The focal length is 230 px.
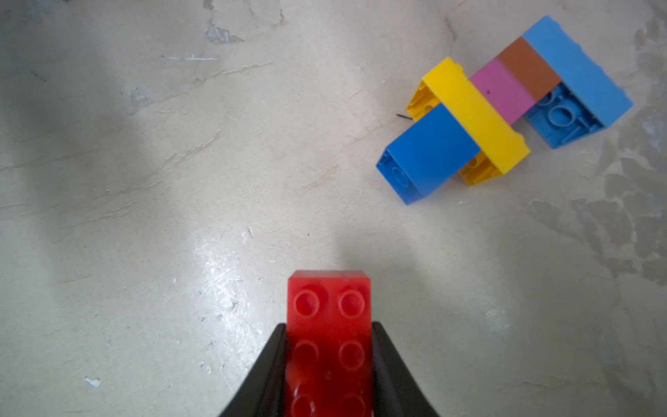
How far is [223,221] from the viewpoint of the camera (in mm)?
151

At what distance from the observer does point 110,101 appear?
16.2cm

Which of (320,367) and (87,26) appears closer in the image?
(320,367)

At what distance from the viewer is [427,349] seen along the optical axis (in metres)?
0.14

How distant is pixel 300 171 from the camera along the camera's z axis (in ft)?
0.50

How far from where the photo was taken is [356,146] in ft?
0.51

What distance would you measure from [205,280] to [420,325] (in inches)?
5.29

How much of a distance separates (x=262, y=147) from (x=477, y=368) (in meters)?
0.18

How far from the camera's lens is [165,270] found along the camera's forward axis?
0.15 metres

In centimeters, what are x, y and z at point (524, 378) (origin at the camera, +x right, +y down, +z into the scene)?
(11.4, 9.4, 13.7)

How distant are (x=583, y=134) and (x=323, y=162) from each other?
151mm

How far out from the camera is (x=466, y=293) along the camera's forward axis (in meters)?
0.14

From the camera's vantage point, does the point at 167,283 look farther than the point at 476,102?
Yes

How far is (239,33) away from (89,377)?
0.23 m

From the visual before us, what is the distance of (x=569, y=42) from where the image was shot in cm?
12.7

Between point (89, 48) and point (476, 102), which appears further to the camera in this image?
point (89, 48)

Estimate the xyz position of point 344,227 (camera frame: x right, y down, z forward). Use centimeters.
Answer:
(0.9, 1.3, 14.9)

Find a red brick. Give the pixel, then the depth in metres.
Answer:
(329, 300), 0.088 metres
